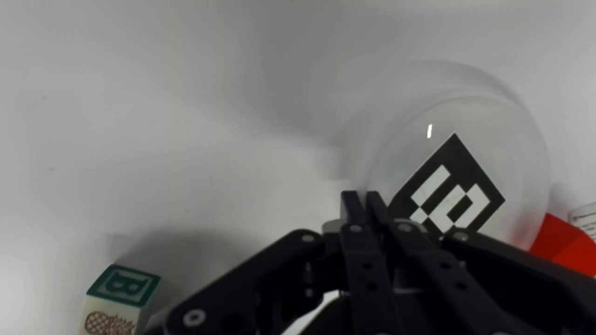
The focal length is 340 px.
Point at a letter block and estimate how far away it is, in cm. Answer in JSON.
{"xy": [116, 298], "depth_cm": 18.3}
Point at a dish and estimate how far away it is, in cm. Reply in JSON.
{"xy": [517, 126], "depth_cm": 18.9}
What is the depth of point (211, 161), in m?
0.190
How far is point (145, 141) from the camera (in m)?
0.185
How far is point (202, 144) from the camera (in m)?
0.186
